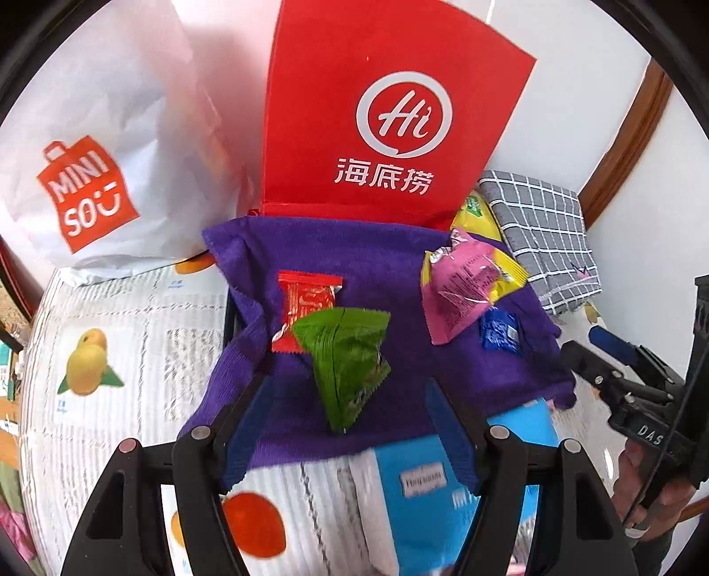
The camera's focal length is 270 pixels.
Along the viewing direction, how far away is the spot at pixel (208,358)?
approximately 0.192 m
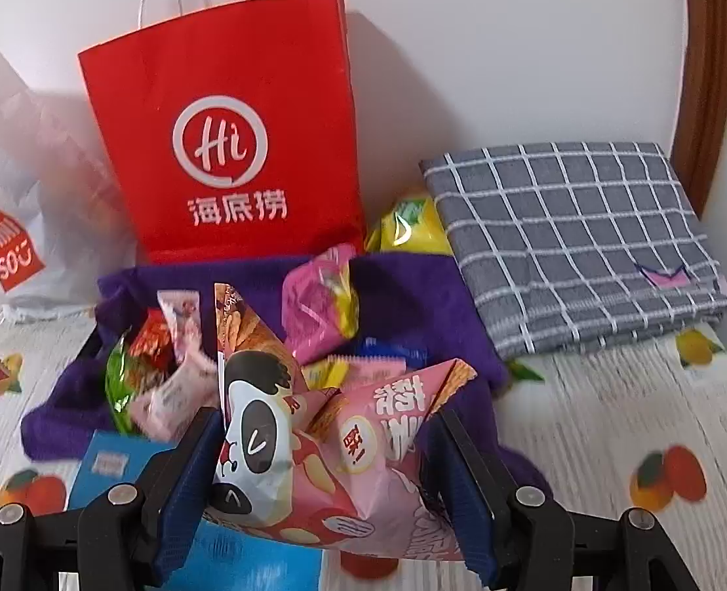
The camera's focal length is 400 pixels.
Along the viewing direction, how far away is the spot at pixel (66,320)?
approximately 0.377 m
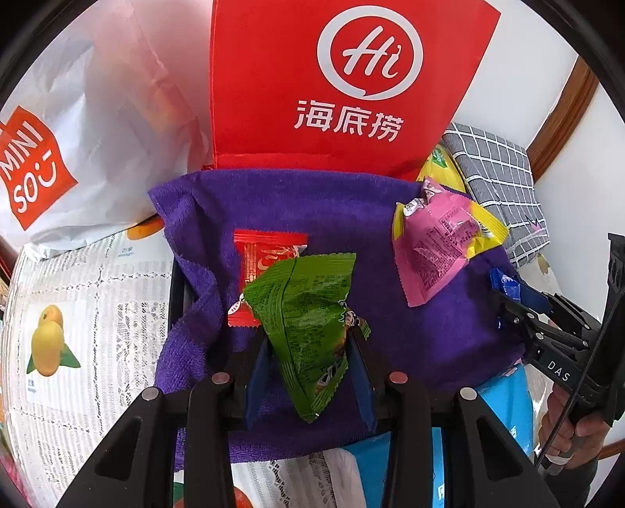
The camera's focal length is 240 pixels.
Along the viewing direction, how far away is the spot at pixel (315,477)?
approximately 0.114 m
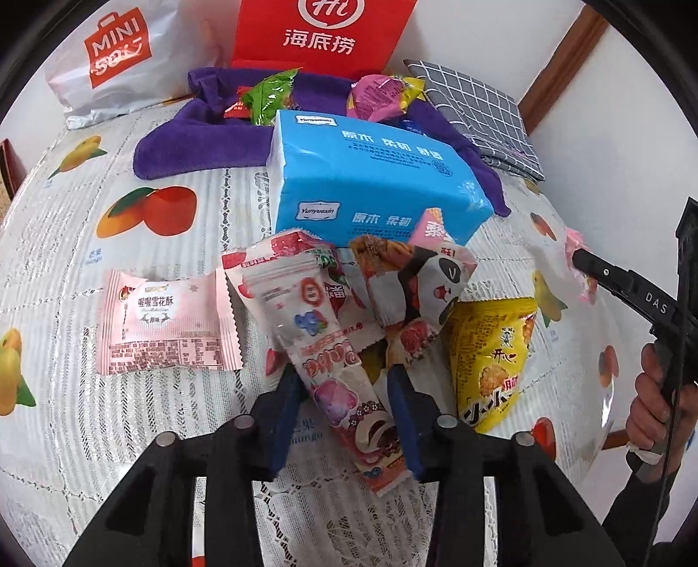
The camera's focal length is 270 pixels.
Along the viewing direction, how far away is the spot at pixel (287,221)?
approximately 0.142 m
